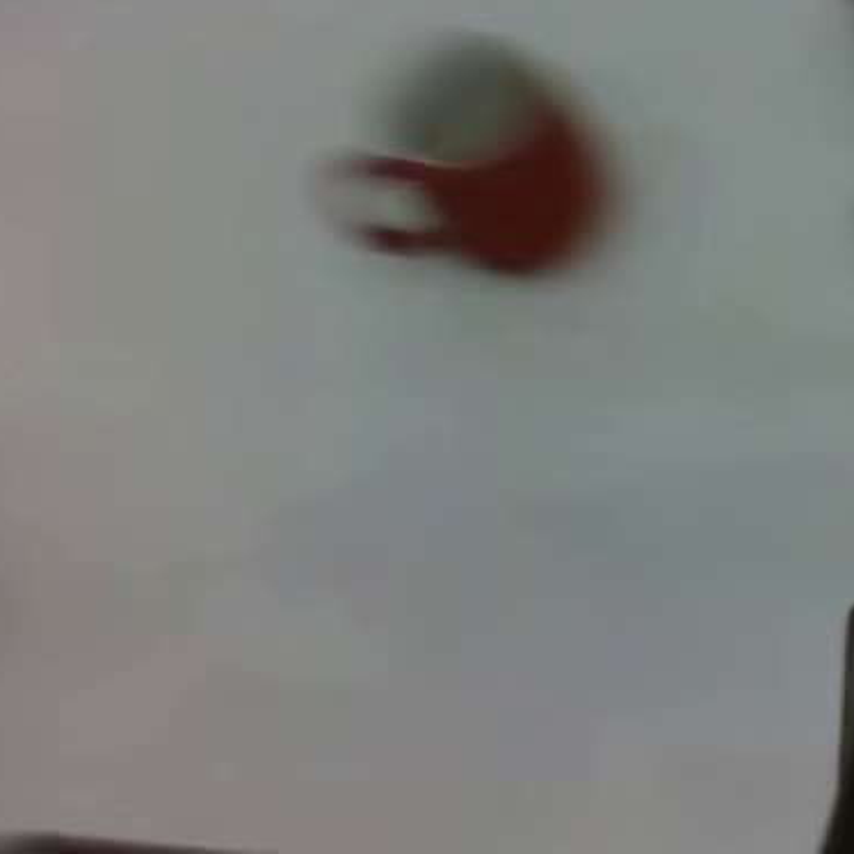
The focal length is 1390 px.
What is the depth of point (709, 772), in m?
0.51
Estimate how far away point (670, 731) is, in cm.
52.5
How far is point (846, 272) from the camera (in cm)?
60.1
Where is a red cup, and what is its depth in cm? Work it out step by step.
Position in the image: (503, 163)
Endpoints: (401, 114), (560, 262)
Size in the image = √((560 − 401)² + (262 − 114)²) = 217 px
Actual size ≈ 9.8 cm
Depth = focal length × actual size / size in the image = 1390 × 9.8 / 217 = 62.8 cm
